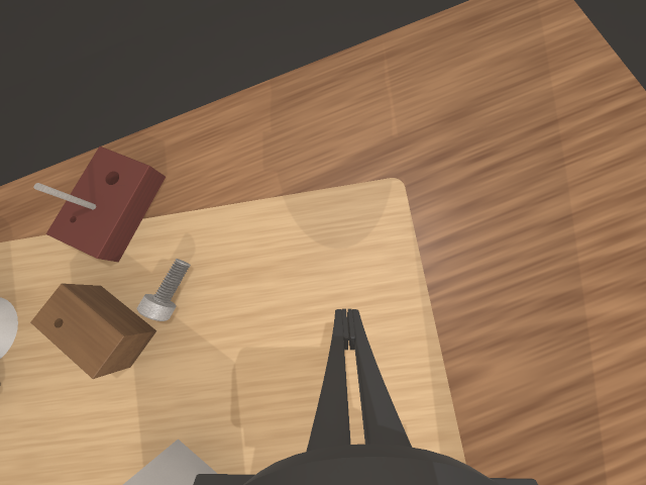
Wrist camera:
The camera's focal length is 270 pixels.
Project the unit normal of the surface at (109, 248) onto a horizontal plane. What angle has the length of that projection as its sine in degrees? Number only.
89
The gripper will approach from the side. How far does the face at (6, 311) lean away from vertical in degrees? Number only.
0
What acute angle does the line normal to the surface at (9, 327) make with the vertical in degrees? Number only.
90
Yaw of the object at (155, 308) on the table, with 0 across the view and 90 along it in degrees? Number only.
64
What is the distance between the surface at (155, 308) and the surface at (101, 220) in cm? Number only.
8.4
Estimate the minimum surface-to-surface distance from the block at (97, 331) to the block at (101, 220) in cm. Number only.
2.2
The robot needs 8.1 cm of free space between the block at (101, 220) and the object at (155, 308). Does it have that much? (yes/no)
no
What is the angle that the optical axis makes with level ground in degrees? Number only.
77
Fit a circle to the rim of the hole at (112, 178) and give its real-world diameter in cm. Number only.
1.2
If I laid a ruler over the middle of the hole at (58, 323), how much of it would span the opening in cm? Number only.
0.6
